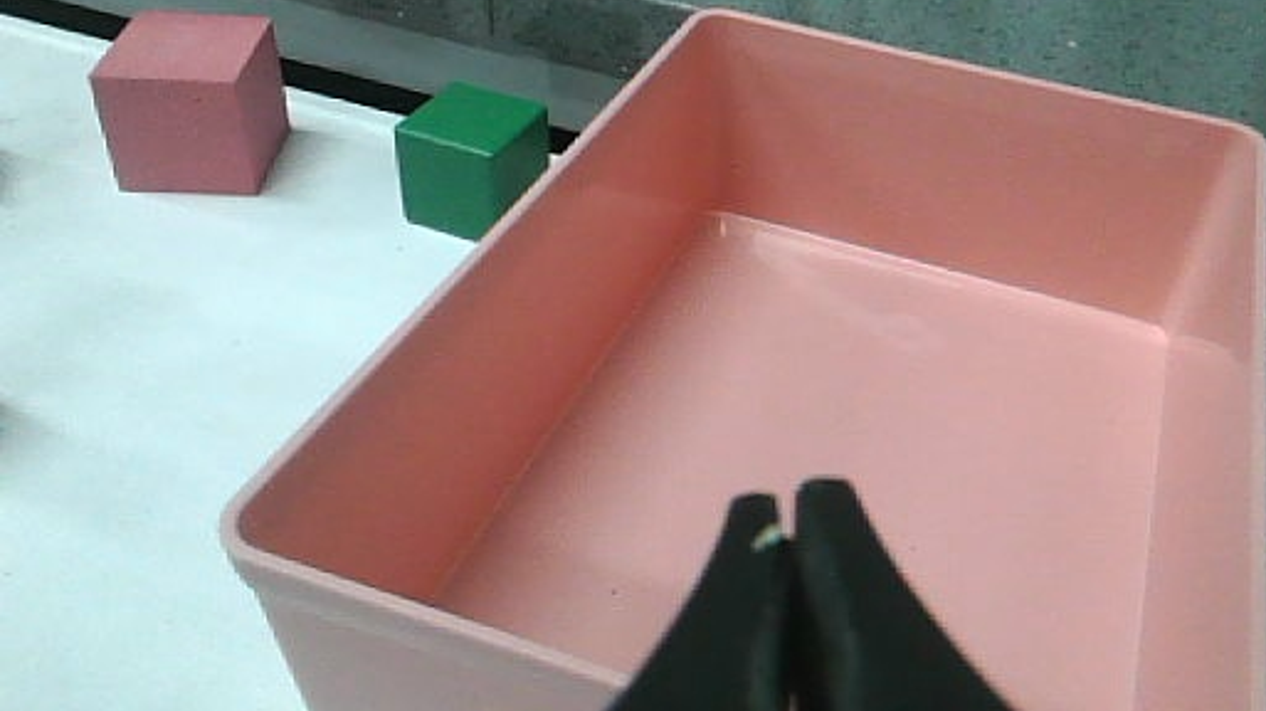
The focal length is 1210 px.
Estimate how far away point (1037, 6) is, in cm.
57.8
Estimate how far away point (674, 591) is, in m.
0.393
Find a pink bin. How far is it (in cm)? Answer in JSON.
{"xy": [963, 290], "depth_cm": 54.0}
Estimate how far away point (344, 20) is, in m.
0.597
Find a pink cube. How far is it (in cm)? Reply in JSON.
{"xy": [188, 92], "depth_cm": 52.2}
